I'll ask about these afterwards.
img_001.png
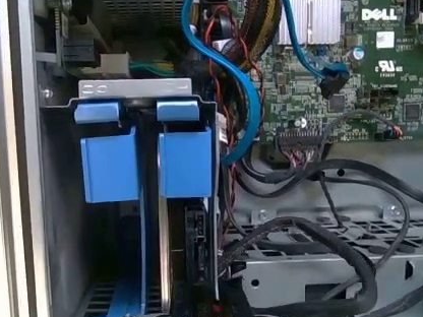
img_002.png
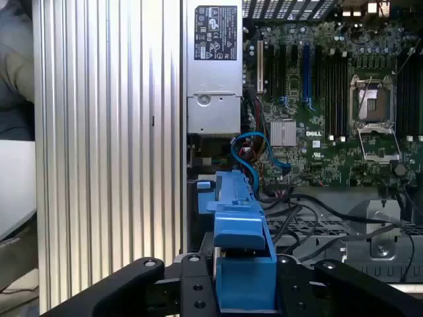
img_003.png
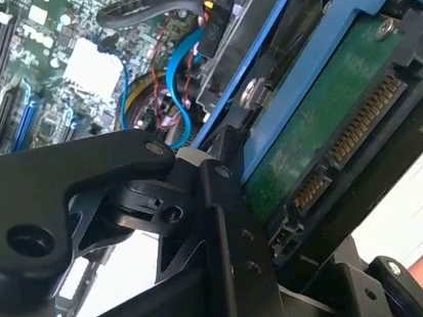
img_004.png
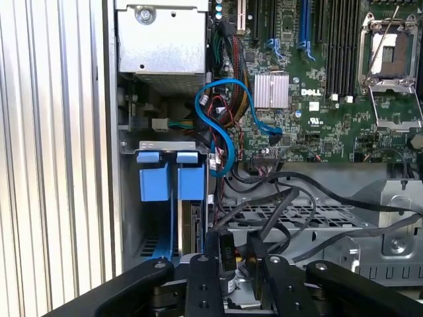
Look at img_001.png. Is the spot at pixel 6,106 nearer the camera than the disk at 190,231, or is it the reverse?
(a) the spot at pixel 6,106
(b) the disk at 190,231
b
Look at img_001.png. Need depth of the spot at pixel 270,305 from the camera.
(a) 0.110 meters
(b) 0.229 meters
b
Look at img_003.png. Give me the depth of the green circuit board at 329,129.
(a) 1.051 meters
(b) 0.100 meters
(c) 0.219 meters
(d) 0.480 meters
b
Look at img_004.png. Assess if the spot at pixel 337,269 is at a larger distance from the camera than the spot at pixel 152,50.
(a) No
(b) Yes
a
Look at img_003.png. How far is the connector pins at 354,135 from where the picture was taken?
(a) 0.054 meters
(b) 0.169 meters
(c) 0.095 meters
c
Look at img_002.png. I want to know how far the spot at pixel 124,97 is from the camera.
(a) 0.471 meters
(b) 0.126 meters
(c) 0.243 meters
a
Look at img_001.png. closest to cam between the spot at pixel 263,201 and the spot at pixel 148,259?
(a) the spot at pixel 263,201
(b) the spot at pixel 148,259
b
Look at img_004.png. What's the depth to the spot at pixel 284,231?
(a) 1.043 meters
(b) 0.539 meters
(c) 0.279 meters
c
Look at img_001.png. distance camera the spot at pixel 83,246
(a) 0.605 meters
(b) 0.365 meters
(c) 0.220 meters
c
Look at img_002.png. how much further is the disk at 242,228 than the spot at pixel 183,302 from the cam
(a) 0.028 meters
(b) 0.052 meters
a
